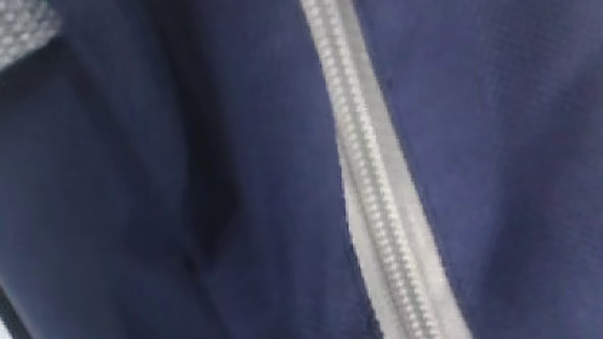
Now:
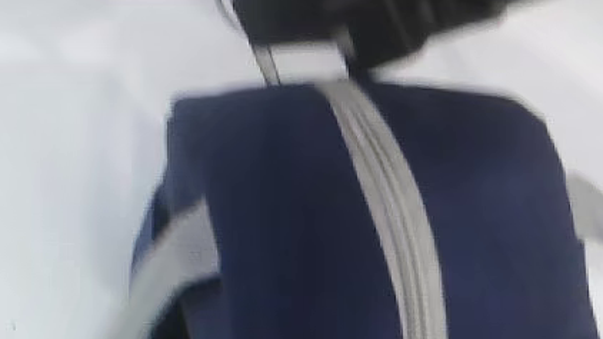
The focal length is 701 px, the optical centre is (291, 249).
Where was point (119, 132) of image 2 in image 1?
out of view
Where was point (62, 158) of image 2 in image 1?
out of view
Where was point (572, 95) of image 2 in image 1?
out of view
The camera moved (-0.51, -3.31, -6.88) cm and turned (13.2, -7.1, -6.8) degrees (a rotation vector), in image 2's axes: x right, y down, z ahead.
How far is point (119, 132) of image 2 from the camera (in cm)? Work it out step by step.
Same point in image 1: out of view, so can't triangulate
Estimated depth ~ 36.6 cm
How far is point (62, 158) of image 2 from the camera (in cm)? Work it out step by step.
Same point in image 1: out of view, so can't triangulate
Estimated depth ~ 35.9 cm
